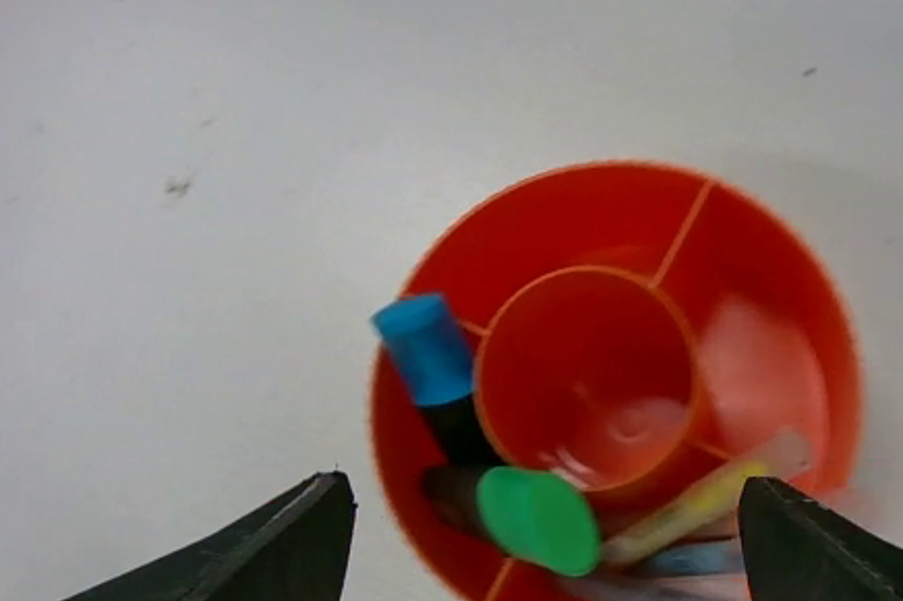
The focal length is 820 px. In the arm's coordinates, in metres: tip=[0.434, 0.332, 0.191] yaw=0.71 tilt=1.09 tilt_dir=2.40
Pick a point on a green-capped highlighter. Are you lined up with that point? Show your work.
Green-capped highlighter: at (539, 519)
Going straight down, the gripper lands at: (595, 511)
Offset right in the image ~ -0.012 m
Offset up in the image ~ -0.002 m
Image right, in the arm's axes = (cos(yaw), sin(yaw)) = (cos(0.71), sin(0.71)) = (0.758, 0.652)
Image up, in the arm's axes = (-sin(yaw), cos(yaw)) = (-0.652, 0.758)
Move = offset right * image right + offset up * image up = -0.012 * (0.758, 0.652) + (-0.002) * (-0.652, 0.758) = (-0.008, -0.009) m
Goal = tip + move = (0.434, 0.332) + (-0.008, -0.009) = (0.426, 0.323) m
Distance to move = sqrt((-0.008)**2 + (-0.009)**2) = 0.012 m
Lined up (within 0.02 m)? 0.012 < 0.02, so yes
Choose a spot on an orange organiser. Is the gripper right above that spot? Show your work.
Orange organiser: at (798, 301)
Going straight down, the gripper lands at: (595, 511)
Offset right in the image ~ 0.056 m
Offset up in the image ~ 0.071 m
Image right, in the arm's axes = (cos(yaw), sin(yaw)) = (cos(0.71), sin(0.71)) = (0.758, 0.652)
Image up, in the arm's axes = (-sin(yaw), cos(yaw)) = (-0.652, 0.758)
Move = offset right * image right + offset up * image up = 0.056 * (0.758, 0.652) + 0.071 * (-0.652, 0.758) = (-0.004, 0.090) m
Goal = tip + move = (0.434, 0.332) + (-0.004, 0.090) = (0.430, 0.422) m
Distance to move = sqrt((-0.004)**2 + 0.090**2) = 0.090 m
Lined up (within 0.02 m)? 0.090 >= 0.02, so no
